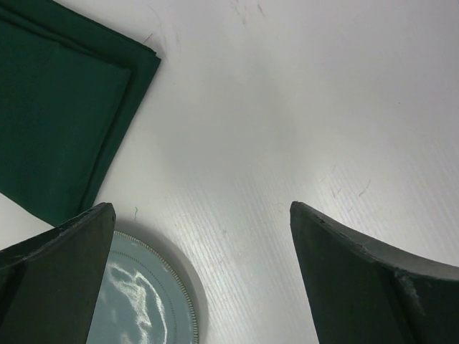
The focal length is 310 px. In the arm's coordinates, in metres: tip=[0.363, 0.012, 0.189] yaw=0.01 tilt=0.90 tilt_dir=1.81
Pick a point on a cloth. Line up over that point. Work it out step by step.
Cloth: pixel (26, 80)
Going straight down, the gripper lands at: (249, 186)
Gap right in the picture: about -0.265 m
Gap up in the picture: about 0.126 m
Picture right, in the arm's axes = (cos(yaw), sin(yaw)) = (cos(0.01), sin(0.01)) = (1.000, 0.010)
Picture up, in the arm's axes = (-sin(yaw), cos(yaw)) = (-0.010, 1.000)
Move = gap right * picture right + gap up * picture up = -0.265 * (1.000, 0.010) + 0.126 * (-0.010, 1.000) = (-0.266, 0.123) m
New position = tip + move = (0.363, 0.012) + (-0.266, 0.123) = (0.097, 0.135) m
Length of the move = sqrt((-0.266)^2 + 0.123^2) = 0.293 m
Lined up before the move (within 0.02 m)? 0.293 >= 0.02, so no
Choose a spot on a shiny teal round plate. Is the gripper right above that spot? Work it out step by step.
Shiny teal round plate: pixel (145, 309)
Going straight down, the gripper lands at: (249, 186)
Gap right in the picture: about -0.118 m
Gap up in the picture: about -0.144 m
Picture right, in the arm's axes = (cos(yaw), sin(yaw)) = (cos(0.01), sin(0.01)) = (1.000, 0.010)
Picture up, in the arm's axes = (-sin(yaw), cos(yaw)) = (-0.010, 1.000)
Move = gap right * picture right + gap up * picture up = -0.118 * (1.000, 0.010) + (-0.144) * (-0.010, 1.000) = (-0.117, -0.145) m
New position = tip + move = (0.363, 0.012) + (-0.117, -0.145) = (0.246, -0.133) m
Length of the move = sqrt((-0.117)^2 + (-0.145)^2) = 0.186 m
Lined up (within 0.02 m)? 0.186 >= 0.02, so no
